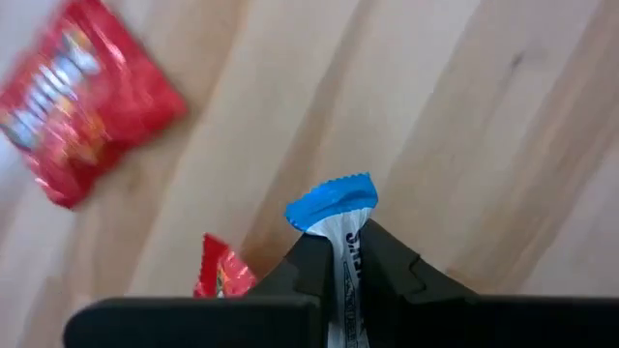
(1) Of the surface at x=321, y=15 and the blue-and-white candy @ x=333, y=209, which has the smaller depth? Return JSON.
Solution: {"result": "blue-and-white candy @ x=333, y=209"}
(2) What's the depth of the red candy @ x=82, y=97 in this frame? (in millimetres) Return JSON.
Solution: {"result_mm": 142}
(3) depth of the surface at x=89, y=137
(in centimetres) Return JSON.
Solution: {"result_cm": 14.3}
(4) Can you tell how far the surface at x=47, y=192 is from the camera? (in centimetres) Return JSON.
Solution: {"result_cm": 15.3}
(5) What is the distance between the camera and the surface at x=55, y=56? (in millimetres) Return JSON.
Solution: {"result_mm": 143}
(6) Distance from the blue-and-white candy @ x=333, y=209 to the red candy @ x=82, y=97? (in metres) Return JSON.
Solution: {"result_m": 0.129}
